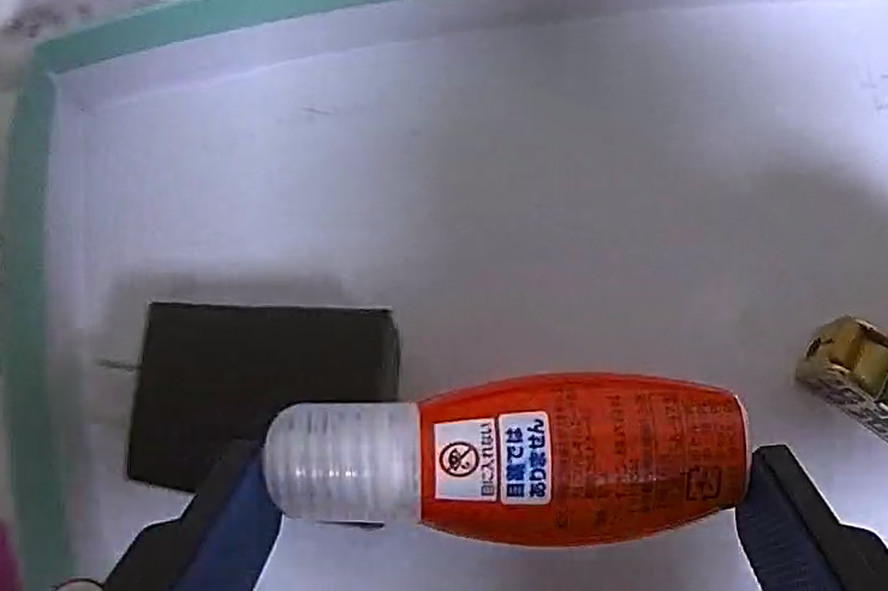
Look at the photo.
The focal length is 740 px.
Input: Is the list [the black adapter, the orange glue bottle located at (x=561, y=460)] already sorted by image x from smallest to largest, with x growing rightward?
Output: Yes
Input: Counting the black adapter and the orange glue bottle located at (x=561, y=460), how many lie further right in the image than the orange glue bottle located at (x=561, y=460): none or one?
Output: None
